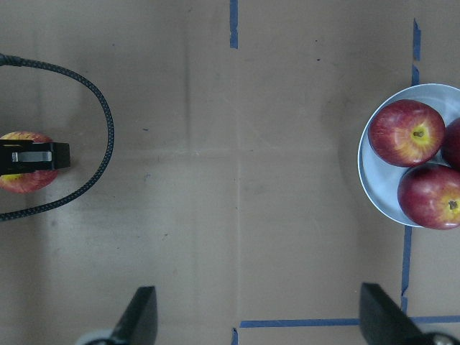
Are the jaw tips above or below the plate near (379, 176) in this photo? The jaw tips appear below the plate near (379, 176) in the photo.
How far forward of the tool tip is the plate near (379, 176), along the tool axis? Around 279 mm to go.
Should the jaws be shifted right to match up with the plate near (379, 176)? Yes.
